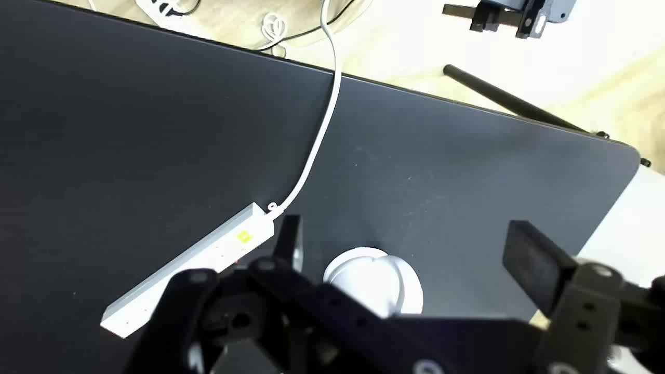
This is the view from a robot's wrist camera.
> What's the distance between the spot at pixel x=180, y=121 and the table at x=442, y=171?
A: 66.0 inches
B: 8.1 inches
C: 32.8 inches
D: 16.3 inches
D
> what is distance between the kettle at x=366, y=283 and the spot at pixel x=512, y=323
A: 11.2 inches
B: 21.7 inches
B
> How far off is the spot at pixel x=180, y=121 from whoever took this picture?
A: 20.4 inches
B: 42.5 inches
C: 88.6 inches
A
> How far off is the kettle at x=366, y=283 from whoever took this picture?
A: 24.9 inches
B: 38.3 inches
A
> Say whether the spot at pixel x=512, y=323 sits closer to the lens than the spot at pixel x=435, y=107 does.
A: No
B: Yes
B
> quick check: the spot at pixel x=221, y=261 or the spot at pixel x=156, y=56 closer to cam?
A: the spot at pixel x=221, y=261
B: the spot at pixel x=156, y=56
B
